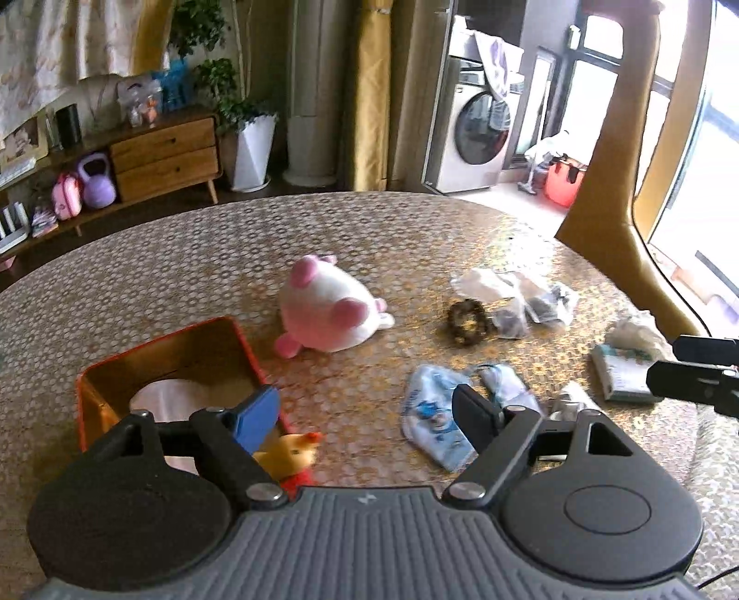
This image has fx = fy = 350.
Input: What is the range offset of the dark scrunchie at (469,321) behind the blue printed face mask at (432,423) in centimeters? Round it. Say it as you would aloud.
Output: Eleven centimetres.
Input: What is the range offset of the yellow chair at (614,194) behind the red box at (93,383) in centimeters? Round it. Say it as you would aloud.
Output: Forty-three centimetres.
Input: What is the range offset of the tissue pack at (624,374) behind the white roll at (162,397) in centimeters? Round it. Say it as you would aloud.
Output: Eight centimetres.
Input: What is the range offset of point (517,356) behind the yellow duck at (291,455) in centimeters? Round it. Say it as you would aloud.
Output: Twenty centimetres.
Input: What is the range offset of point (434,160) behind point (405,259) in centimeters? Round it. Say it as you would aloud.
Output: One hundred twenty centimetres.
Input: What is the range offset of point (479,165) behind point (165,97) in centimeters? Round it. Say it as you would aloud.
Output: Sixty-seven centimetres.
